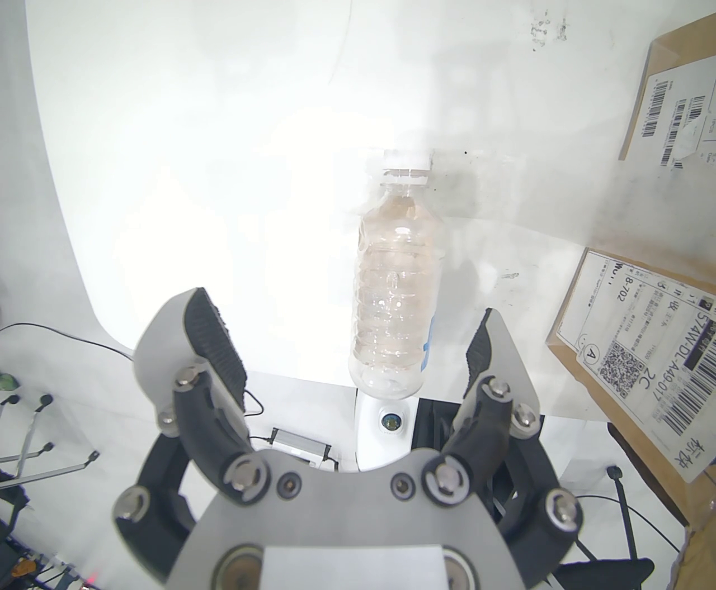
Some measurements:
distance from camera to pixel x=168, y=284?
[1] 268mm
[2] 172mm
1
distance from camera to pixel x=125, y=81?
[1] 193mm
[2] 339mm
1
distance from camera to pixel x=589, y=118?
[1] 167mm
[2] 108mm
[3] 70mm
1
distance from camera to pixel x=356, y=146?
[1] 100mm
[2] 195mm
2
